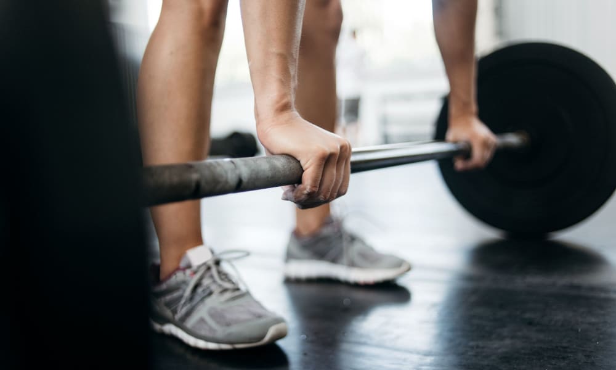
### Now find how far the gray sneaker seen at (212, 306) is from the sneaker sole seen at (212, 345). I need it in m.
0.07

